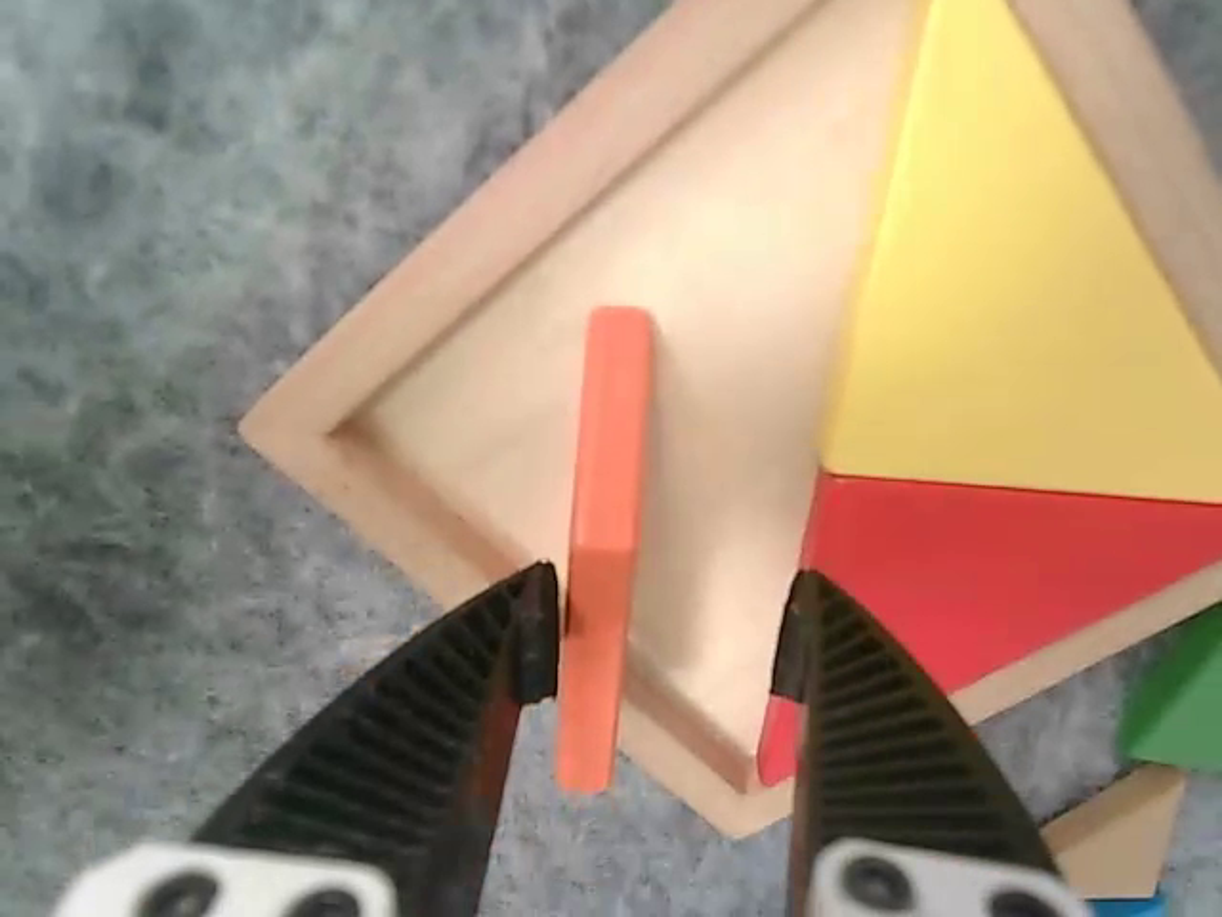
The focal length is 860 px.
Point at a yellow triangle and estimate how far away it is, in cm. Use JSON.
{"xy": [1024, 352], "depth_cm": 11.9}
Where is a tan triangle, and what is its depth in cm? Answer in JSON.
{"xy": [1110, 845], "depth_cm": 17.5}
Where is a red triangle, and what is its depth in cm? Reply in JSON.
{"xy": [978, 574], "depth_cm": 13.6}
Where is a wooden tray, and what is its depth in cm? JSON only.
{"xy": [697, 191], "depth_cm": 11.5}
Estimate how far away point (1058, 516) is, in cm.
13.1
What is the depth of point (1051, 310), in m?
0.117
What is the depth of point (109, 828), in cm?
18.6
